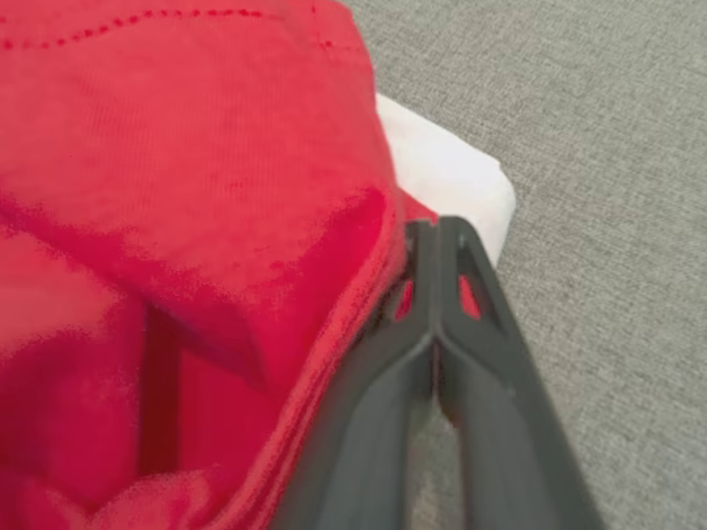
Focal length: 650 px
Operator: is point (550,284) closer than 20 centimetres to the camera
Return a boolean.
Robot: True
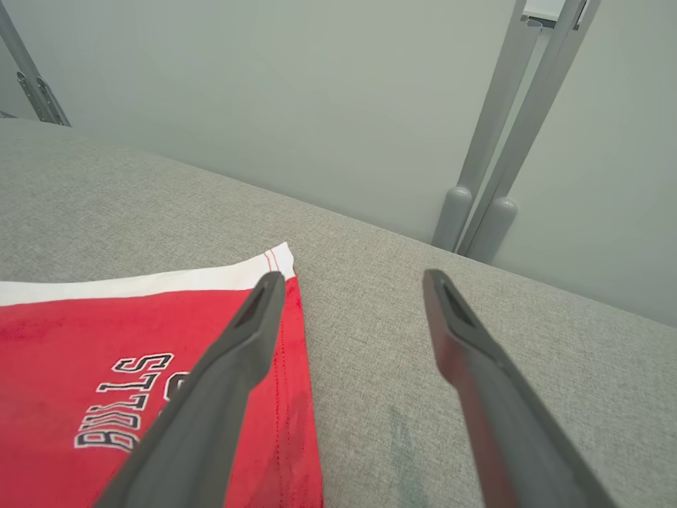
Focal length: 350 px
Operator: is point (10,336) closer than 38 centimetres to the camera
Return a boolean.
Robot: True
